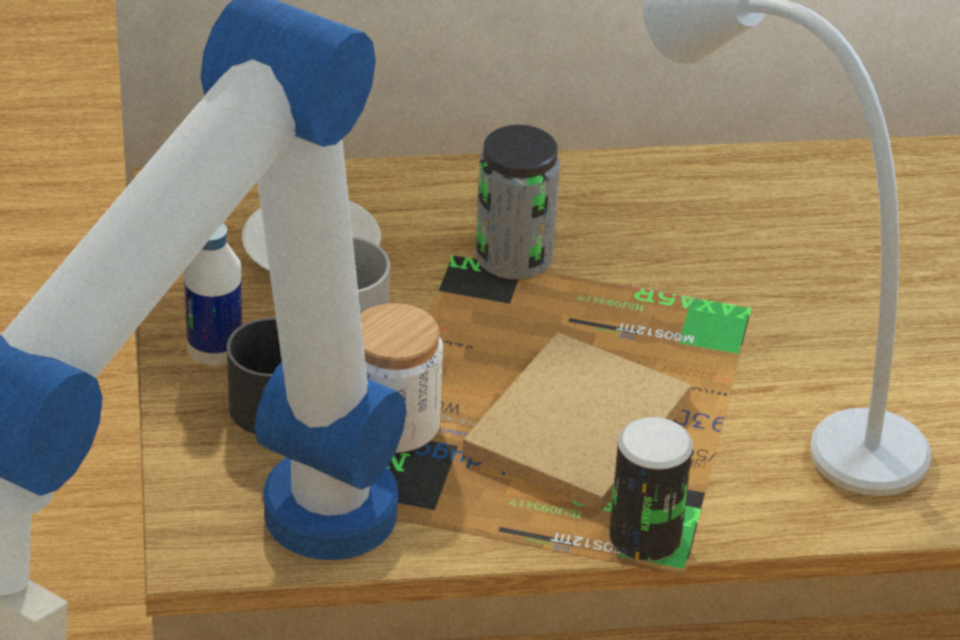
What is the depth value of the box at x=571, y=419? around 2.50m
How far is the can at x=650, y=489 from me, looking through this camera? around 2.32m
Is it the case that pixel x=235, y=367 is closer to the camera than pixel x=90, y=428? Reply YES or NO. NO
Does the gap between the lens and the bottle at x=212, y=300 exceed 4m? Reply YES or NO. NO
